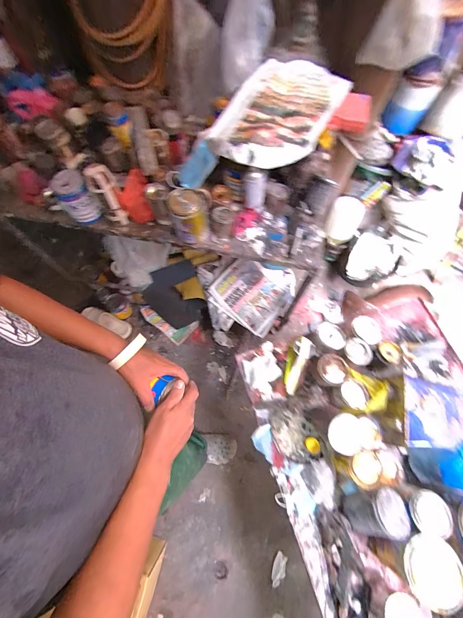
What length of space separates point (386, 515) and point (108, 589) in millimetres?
510

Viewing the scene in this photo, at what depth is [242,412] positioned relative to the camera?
134.9 cm

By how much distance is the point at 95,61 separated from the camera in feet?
3.665

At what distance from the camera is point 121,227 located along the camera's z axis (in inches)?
35.06

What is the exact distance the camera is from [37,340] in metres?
0.323

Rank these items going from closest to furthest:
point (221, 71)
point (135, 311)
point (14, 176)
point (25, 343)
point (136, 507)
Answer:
point (25, 343)
point (136, 507)
point (14, 176)
point (221, 71)
point (135, 311)

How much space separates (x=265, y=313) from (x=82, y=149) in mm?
956

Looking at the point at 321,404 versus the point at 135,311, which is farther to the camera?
the point at 135,311

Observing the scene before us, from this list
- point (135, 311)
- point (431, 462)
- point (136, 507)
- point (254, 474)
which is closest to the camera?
point (136, 507)

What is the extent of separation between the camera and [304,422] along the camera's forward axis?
692mm

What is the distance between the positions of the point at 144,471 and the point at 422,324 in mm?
855

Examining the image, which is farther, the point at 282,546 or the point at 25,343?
the point at 282,546

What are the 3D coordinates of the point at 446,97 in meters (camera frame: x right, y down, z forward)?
(0.901, -0.887, 1.127)

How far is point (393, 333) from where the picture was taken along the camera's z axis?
802 mm

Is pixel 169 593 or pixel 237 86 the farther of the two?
pixel 169 593

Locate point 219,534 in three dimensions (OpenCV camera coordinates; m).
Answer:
(-0.053, 0.995, 1.188)

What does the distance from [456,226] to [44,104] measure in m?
2.053

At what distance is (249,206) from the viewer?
88.3 centimetres

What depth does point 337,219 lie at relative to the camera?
149.5 centimetres

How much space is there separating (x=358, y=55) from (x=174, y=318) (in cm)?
124.1

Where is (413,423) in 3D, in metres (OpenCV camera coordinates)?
(0.412, 0.259, 0.608)

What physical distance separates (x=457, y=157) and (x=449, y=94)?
249mm

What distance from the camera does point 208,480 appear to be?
1.267m
